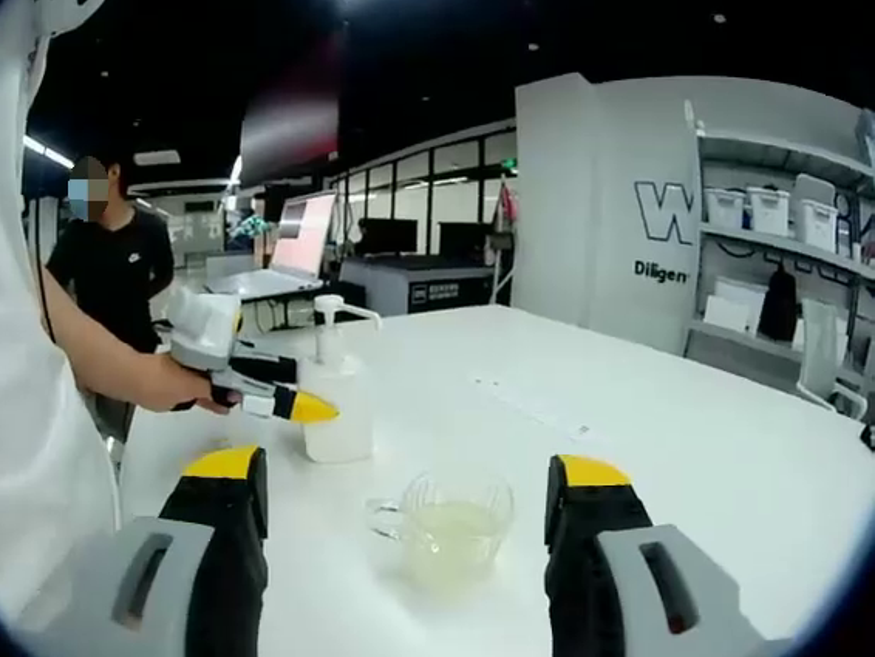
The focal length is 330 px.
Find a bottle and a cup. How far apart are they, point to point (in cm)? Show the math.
Bottle: at (330, 374), depth ≈ 33.5 cm
Cup: at (447, 518), depth ≈ 25.0 cm
Difference in the image plane ≈ 16.7 cm
Depth difference = 33.5 − 25.0 = 8.5 cm
Distance = √(difference in the image plane² + depth difference²) = √(16.7² + 8.5²) = 18.7 cm
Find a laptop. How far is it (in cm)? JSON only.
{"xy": [306, 217], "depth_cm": 89.5}
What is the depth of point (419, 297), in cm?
259.5
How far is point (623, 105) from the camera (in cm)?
185.1
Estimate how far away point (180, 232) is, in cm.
431.9
